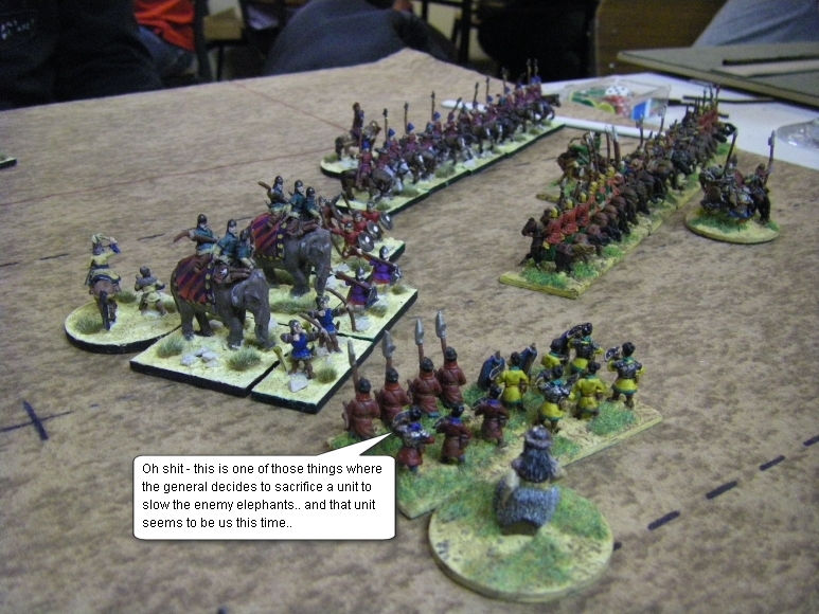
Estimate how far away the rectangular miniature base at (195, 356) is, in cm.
27.2
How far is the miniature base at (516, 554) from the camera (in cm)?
20.0
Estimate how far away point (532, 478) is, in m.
0.194
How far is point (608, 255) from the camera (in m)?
0.379
